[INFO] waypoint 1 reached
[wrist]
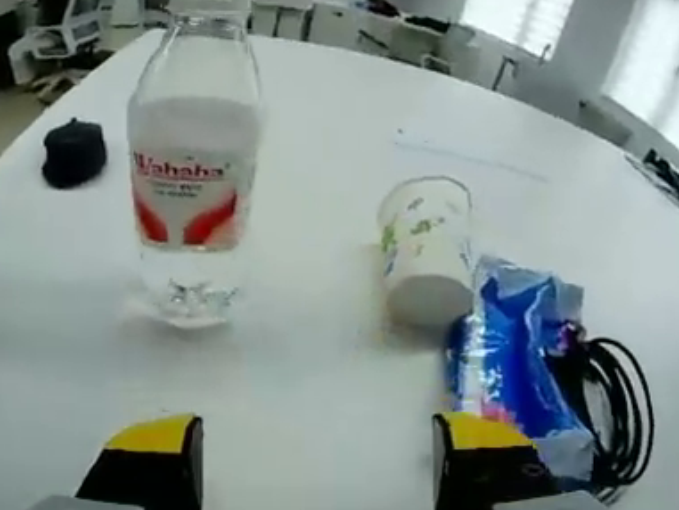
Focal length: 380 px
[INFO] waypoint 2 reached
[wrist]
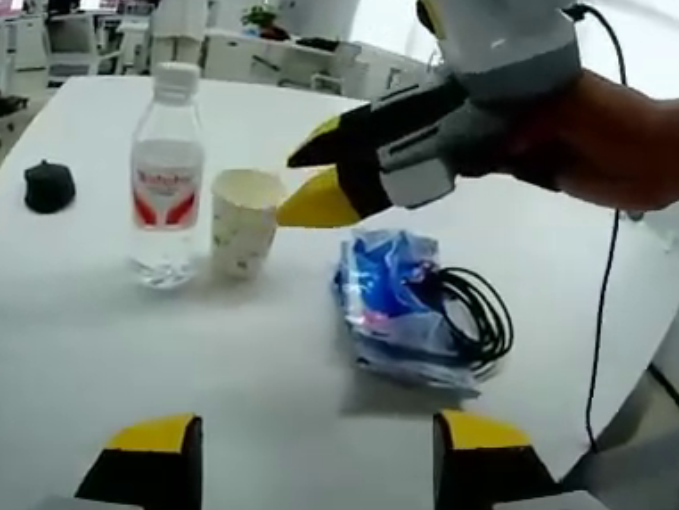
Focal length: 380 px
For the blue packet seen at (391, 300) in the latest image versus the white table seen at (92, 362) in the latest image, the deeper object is the blue packet.
